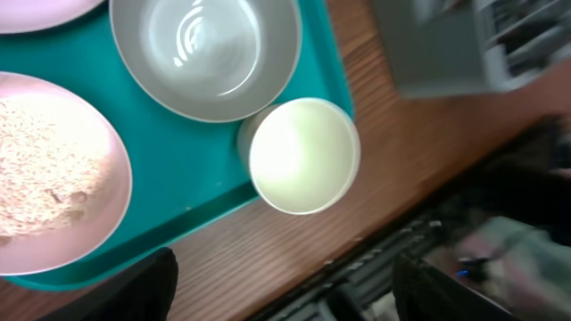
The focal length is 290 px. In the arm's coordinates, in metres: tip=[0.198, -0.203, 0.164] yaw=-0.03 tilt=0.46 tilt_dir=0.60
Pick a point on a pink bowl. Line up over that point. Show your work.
Pink bowl: pixel (37, 253)
Where the gripper would land: (211, 165)
Error right in the image ≈ -0.122 m
Error up in the image ≈ -0.049 m
Image right, in the arm's axes = (cos(yaw), sin(yaw)) = (cos(-0.03), sin(-0.03)) = (1.000, -0.030)
Image up, in the arm's axes = (-sin(yaw), cos(yaw)) = (0.030, 1.000)
Move = error right × image right + error up × image up = -0.122 × (1.000, -0.030) + (-0.049) × (0.030, 1.000) = (-0.123, -0.045) m
New position = tip + move = (0.198, -0.203) + (-0.123, -0.045) = (0.075, -0.248) m
Distance to move = √((-0.123)² + (-0.045)²) = 0.131 m
Lined up to begin with (within 0.02 m)? 0.131 ≥ 0.02, so no
